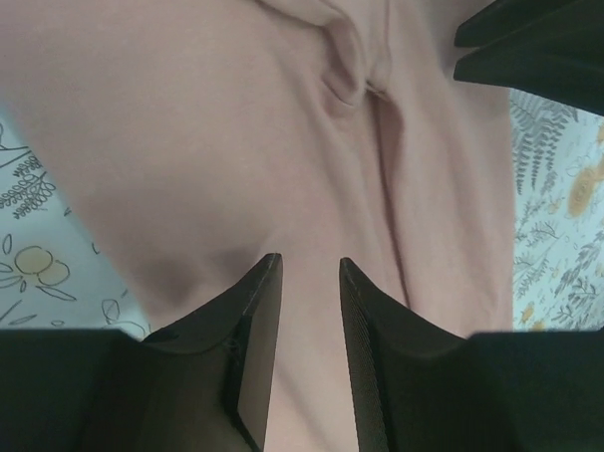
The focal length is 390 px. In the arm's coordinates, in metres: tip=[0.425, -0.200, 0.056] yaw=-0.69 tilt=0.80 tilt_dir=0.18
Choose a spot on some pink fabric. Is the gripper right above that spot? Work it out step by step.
Pink fabric: at (222, 120)
Spot straight below the gripper: (267, 238)
Gap right in the picture ≈ -0.017 m
Gap up in the picture ≈ 0.052 m
Picture right, in the arm's axes = (cos(yaw), sin(yaw)) = (cos(-0.69), sin(-0.69)) = (0.771, -0.637)
Picture up, in the arm's axes = (-sin(yaw), cos(yaw)) = (0.637, 0.771)
Move = gap right × picture right + gap up × picture up = -0.017 × (0.771, -0.637) + 0.052 × (0.637, 0.771) = (0.020, 0.051) m
New position = tip + move = (0.425, -0.200) + (0.020, 0.051) = (0.445, -0.149) m
Distance to move = √(0.020² + 0.051²) = 0.055 m
Lined up (within 0.02 m)? 0.055 ≥ 0.02, so no
